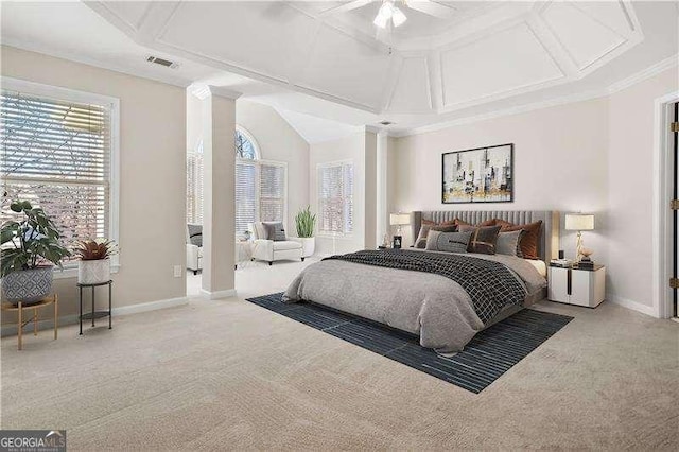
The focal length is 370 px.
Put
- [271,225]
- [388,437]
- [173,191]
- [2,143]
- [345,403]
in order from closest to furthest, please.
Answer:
[388,437]
[345,403]
[2,143]
[173,191]
[271,225]

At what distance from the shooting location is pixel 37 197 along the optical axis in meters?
3.44

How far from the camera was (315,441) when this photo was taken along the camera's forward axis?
5.87 feet

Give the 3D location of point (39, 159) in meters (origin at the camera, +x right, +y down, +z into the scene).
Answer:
(-2.81, -0.62, 3.44)

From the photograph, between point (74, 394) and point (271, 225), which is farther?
point (271, 225)

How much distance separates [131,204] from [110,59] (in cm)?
146

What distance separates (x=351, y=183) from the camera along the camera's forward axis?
8133 millimetres

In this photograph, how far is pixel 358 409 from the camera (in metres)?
2.08

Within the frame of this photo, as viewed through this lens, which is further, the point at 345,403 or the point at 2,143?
the point at 2,143

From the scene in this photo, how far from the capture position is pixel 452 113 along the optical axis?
5480mm

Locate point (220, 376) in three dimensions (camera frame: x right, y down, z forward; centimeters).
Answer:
(-80, 101, 248)

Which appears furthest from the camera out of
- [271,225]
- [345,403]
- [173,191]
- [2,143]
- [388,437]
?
[271,225]

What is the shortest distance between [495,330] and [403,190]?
378 centimetres

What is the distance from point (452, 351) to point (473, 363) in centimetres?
21

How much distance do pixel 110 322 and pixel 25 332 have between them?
0.69 metres

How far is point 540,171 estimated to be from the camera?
5086mm

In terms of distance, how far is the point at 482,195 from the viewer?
5.66m

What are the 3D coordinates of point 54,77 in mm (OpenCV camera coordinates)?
(-2710, -1408, 3496)

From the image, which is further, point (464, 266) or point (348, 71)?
point (348, 71)

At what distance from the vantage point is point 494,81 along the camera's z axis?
187 inches

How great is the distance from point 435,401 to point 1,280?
3501mm

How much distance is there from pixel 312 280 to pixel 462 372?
6.80 feet

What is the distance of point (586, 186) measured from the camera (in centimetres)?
469
